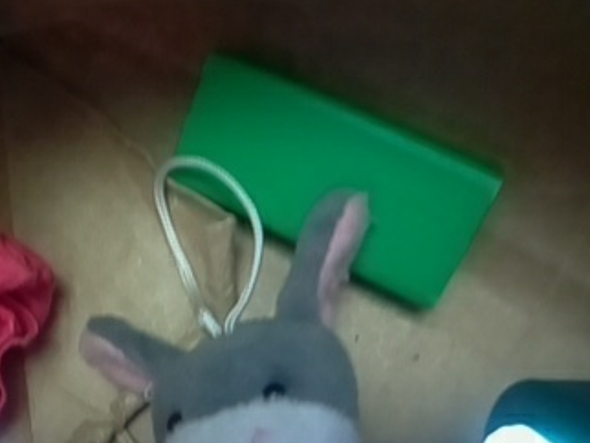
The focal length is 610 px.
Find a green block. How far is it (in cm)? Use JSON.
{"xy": [297, 145], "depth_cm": 11.5}
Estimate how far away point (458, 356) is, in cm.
11.8
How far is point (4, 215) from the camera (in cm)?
14.1
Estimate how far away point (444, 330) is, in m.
0.119
